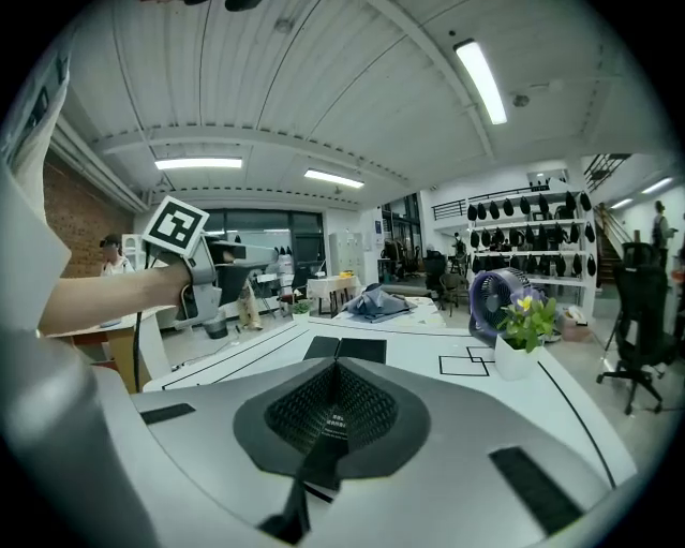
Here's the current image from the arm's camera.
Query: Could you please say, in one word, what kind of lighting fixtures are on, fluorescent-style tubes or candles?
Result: Tubes
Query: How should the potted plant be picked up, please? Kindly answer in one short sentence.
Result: Grip it gently by its white pot and keep it upright, avoiding the leaves and flowers.
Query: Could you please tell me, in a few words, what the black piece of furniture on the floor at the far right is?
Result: A black office chair
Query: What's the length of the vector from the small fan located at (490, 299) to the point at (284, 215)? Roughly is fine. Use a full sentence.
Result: The segment joining the small fan located at (490, 299) and the point at (284, 215) has a length of 4.3 meters.
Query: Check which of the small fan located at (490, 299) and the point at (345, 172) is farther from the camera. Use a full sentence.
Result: In this photo, of the small fan located at (490, 299) and the point at (345, 172), the more distant one is the point at (345, 172).
